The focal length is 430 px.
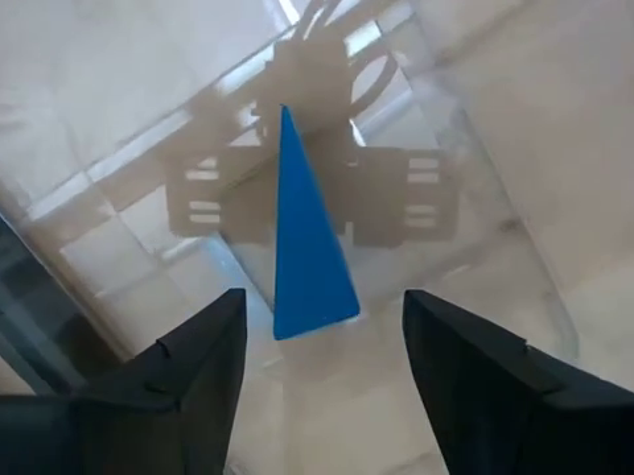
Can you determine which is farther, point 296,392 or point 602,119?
point 296,392

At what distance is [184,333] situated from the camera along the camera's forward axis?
7.8 centimetres

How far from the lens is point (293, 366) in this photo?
163 mm

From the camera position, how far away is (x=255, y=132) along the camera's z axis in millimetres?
137

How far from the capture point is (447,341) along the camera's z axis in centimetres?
8.4

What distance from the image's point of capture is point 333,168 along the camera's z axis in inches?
5.58

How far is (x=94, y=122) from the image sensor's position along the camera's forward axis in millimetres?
134

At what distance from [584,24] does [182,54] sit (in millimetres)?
121

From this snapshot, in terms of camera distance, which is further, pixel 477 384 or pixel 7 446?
pixel 477 384

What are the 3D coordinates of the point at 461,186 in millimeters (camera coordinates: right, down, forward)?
(47, -17, 145)

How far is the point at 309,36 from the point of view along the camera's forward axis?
13.0cm

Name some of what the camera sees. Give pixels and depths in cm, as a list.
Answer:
- blue wedge (303, 251): 11.4 cm

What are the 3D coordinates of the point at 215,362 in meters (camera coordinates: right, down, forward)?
(-0.018, 0.022, 0.075)

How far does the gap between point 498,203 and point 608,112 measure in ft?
0.139

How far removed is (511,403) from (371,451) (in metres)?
0.126

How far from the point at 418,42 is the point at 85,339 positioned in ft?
0.491

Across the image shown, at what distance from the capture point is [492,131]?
14.1 centimetres

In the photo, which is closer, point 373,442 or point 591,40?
point 591,40
